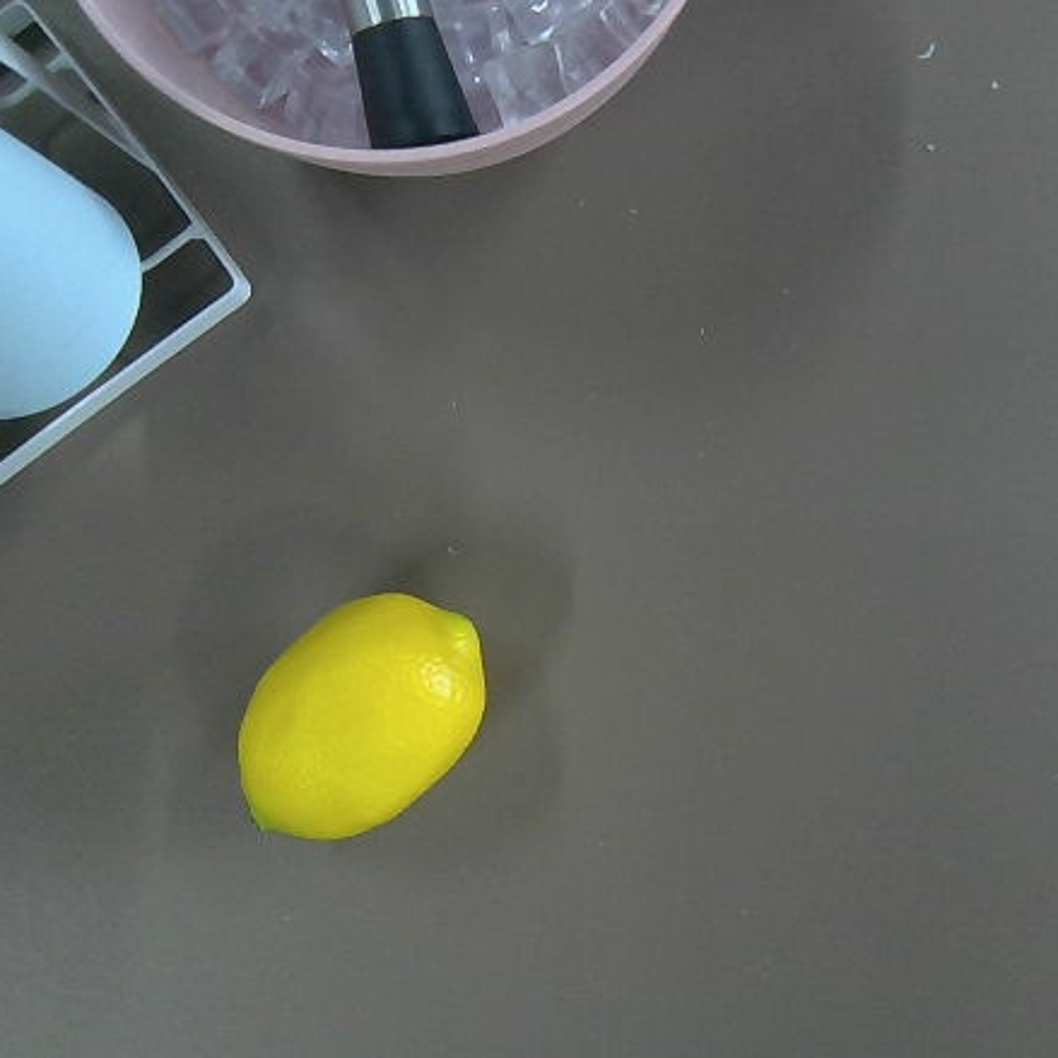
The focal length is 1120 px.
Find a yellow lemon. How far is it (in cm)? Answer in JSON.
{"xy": [357, 719], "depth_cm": 33.9}
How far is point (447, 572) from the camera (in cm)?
39.6
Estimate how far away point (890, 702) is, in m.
0.393
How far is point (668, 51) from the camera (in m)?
0.400
